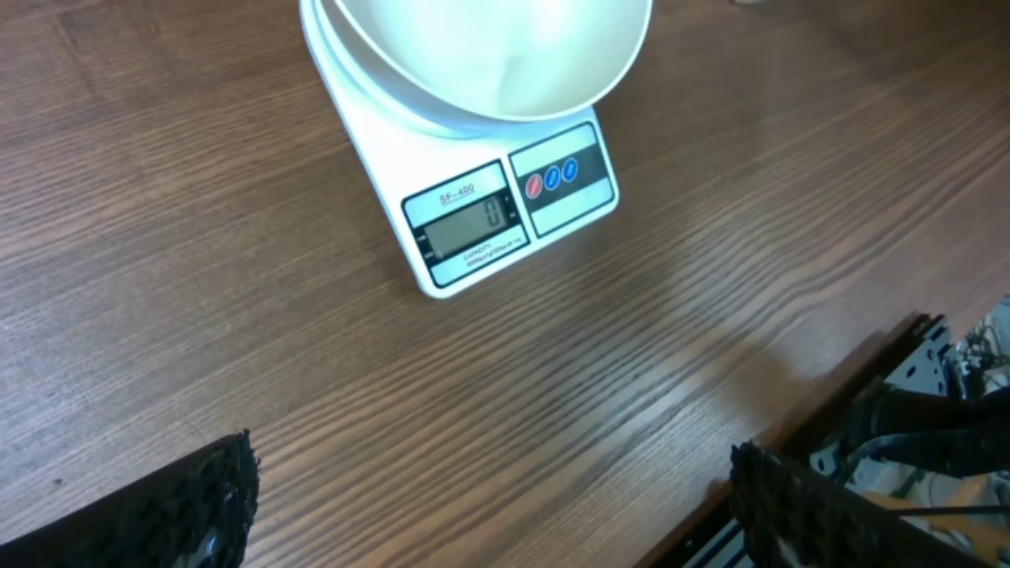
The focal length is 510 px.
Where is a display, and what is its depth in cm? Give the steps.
Location: (475, 221)
Endpoints: (432, 244), (501, 209)
Span in pixels = √((501 - 432)² + (244 - 209)²) = 77 px
Real span ≈ 4.7 cm
Distance = focal length · real span / span in pixels = 510 · 4.7 / 77 = 31.1 cm
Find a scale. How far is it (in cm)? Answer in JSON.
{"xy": [490, 191], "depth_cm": 30.3}
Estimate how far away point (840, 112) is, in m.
0.471
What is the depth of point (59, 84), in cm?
23.7
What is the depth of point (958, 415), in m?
0.385
